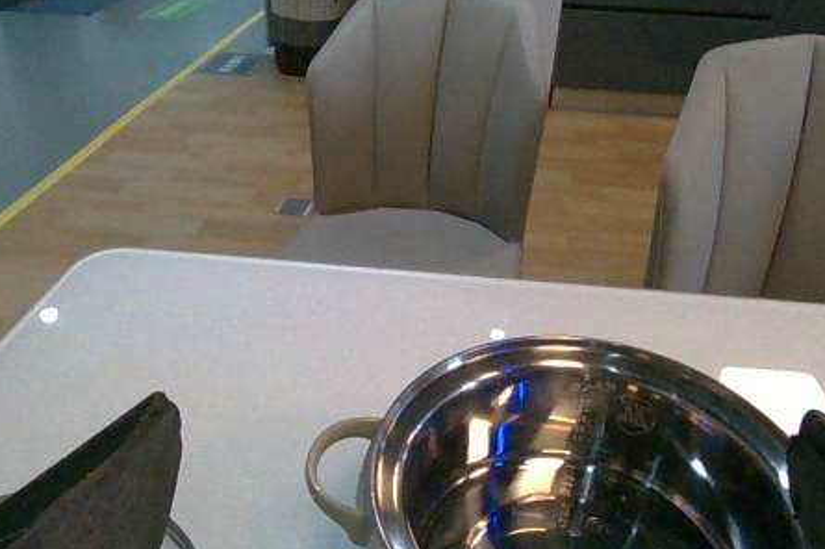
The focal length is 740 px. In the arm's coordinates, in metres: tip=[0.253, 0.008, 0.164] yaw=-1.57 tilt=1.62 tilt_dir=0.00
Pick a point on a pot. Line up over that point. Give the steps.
Pot: pixel (380, 464)
Spot straight below the gripper: below the image
Gap right in the image ≈ -0.019 m
Gap up in the image ≈ 0.215 m
Image right, in the arm's axes = (cos(yaw), sin(yaw)) = (cos(-1.57), sin(-1.57)) = (0.001, -1.000)
Image up, in the arm's axes = (-sin(yaw), cos(yaw)) = (1.000, 0.001)
Move = gap right · image right + gap up · image up = -0.019 · (0.001, -1.000) + 0.215 · (1.000, 0.001) = (0.215, 0.019) m
Goal = tip + move = (0.253, 0.008) + (0.215, 0.019) = (0.468, 0.027) m
Distance to move = √(0.215² + 0.019²) = 0.216 m
Lined up before moving (within 0.02 m)? 0.216 ≥ 0.02, so no
